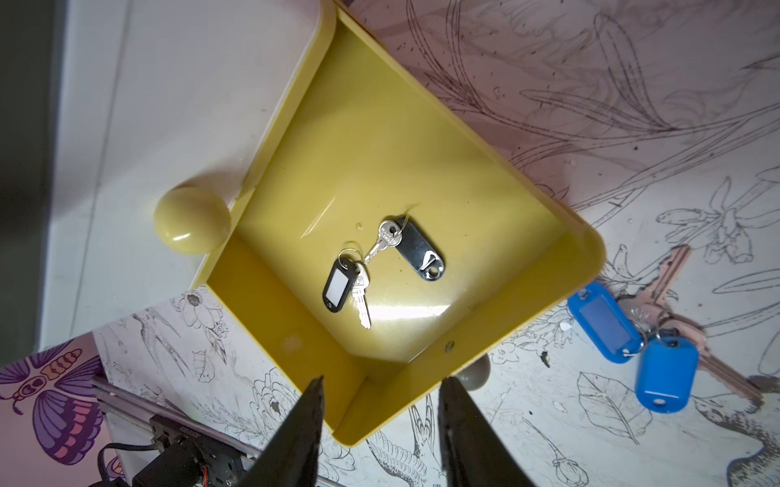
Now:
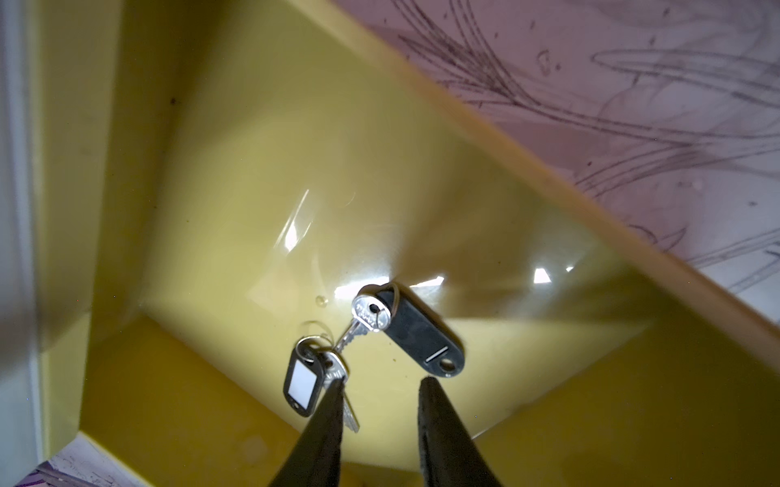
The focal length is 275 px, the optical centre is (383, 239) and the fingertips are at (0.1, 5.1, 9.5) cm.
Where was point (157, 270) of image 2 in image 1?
[256, 202]
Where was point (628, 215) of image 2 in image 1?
[539, 178]
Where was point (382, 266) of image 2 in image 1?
[399, 203]
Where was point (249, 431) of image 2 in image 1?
[291, 329]
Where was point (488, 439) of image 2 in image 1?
[455, 332]
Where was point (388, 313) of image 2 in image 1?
[401, 233]
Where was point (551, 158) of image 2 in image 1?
[500, 143]
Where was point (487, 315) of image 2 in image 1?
[460, 237]
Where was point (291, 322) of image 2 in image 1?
[337, 242]
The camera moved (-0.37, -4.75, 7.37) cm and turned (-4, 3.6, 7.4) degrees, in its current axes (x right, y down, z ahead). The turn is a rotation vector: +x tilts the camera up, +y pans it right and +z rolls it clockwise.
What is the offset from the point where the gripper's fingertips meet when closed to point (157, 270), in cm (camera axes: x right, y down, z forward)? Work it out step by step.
In image 1: (256, 202)
Lens distortion: small
Without the rotation = (256, 202) rotated by (4, -3.6, -7.4) degrees = (228, 199)
Shift in x = 228 - 157 = 71 px
Pixels from centre = 228 - 383 = -155 px
Depth = (focal length * move right - pixels from centre * move ahead) / shift = (275 * (-0.37) - (-155) * 7.37) / 71 = (-101.75 - (-1142.35)) / 71 = 1040.6 / 71 = 14.7 cm
Right of the camera = (x - centre x) * depth / focal length = (157 - 383) * 14.7 / 275 = -12.1 cm
Down from the camera = (y - centre y) * depth / focal length = (270 - 239) * 14.7 / 275 = 1.7 cm
Offset = (right, down, depth) - fingertips = (-12.1, 1.7, 14.7) - (0.1, 5.1, 9.5) = (-12.2, -3.4, 5.2) cm
Between the fingers? no
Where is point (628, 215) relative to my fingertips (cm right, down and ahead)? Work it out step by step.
In image 1: (539, 178)
Lens distortion: small
Without the rotation = (539, 178) rotated by (4, -3.6, -7.4) degrees = (510, 141)
Shift in x = 510 - 628 = -118 px
Pixels from centre = 510 - 383 = 127 px
Depth = (focal length * move right - pixels from centre * move ahead) / shift = (275 * (-0.37) - 127 * 7.37) / (-118) = (-101.75 - 935.99) / (-118) = -1037.74 / (-118) = 8.8 cm
Right of the camera = (x - centre x) * depth / focal length = (628 - 383) * 8.8 / 275 = 7.8 cm
Down from the camera = (y - centre y) * depth / focal length = (215 - 239) * 8.8 / 275 = -0.8 cm
Offset = (right, down, depth) - fingertips = (7.8, -0.8, 8.8) - (0.1, 5.1, 9.5) = (7.7, -5.9, -0.7) cm
Between the fingers? no
